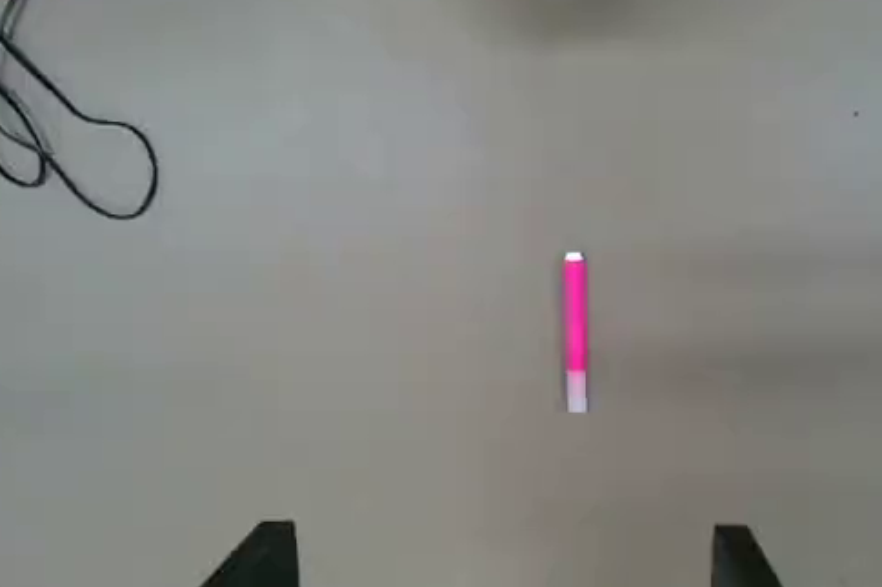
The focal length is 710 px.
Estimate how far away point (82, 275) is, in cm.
57.3
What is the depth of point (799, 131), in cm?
55.9
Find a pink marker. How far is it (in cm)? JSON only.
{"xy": [573, 260], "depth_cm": 56.9}
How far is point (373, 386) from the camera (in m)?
0.589
